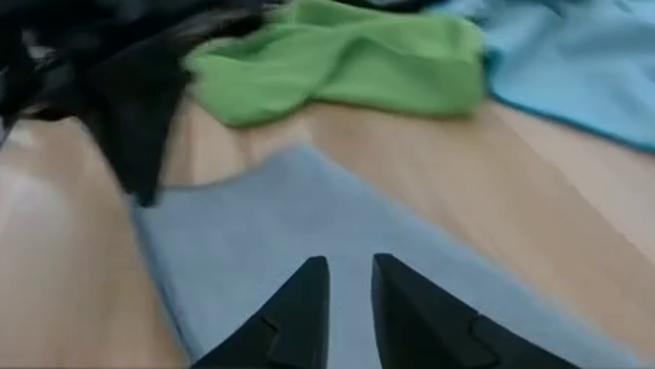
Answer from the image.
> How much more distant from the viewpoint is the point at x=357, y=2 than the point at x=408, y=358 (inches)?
17.3
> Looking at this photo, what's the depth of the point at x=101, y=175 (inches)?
14.2
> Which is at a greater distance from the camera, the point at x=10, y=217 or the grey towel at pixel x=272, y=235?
point at x=10, y=217
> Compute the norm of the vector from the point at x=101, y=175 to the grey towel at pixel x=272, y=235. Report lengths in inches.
6.6
